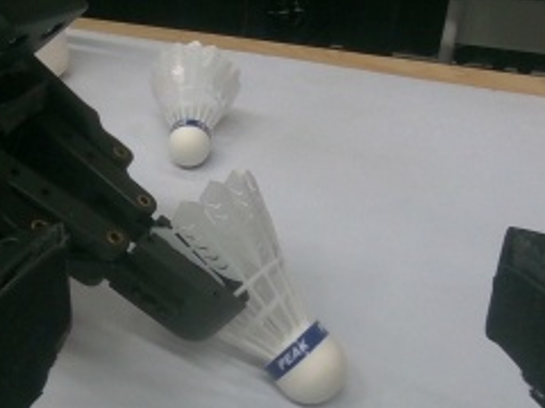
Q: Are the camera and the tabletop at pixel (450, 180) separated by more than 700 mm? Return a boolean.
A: false
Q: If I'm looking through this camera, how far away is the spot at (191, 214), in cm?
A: 17.0 cm
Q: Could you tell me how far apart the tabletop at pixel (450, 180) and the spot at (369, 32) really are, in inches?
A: 67.5 in
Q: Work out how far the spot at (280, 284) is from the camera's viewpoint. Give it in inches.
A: 6.9 in
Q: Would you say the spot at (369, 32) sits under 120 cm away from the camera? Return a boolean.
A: false
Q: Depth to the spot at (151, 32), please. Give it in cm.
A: 56.2 cm
